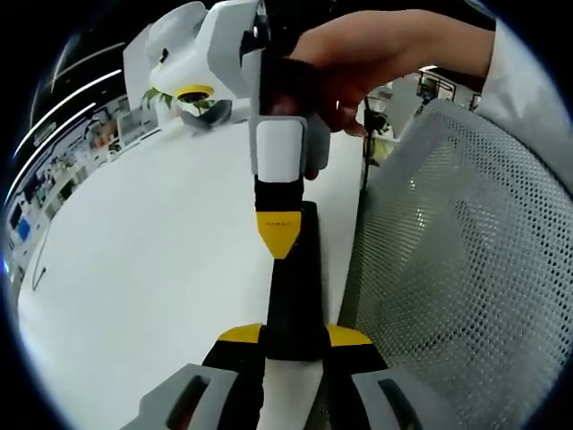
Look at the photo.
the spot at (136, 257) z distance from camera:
17 centimetres
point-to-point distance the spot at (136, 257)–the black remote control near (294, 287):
20 centimetres
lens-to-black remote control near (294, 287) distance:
13 centimetres
